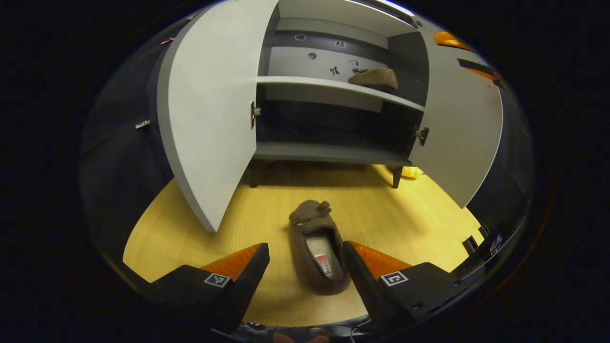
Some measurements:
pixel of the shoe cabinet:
(x=328, y=152)
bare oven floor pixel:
Not in frame
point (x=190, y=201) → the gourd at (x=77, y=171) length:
Not in this picture
